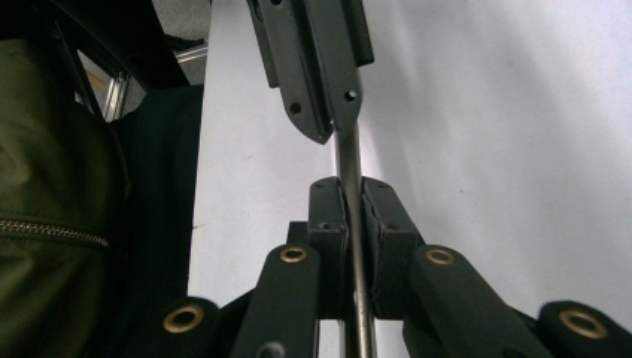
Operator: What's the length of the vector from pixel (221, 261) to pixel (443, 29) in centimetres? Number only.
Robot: 17.1
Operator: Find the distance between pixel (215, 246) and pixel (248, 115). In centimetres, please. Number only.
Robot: 7.6
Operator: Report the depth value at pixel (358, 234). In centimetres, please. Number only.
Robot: 8.6
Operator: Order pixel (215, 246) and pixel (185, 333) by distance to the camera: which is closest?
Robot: pixel (185, 333)
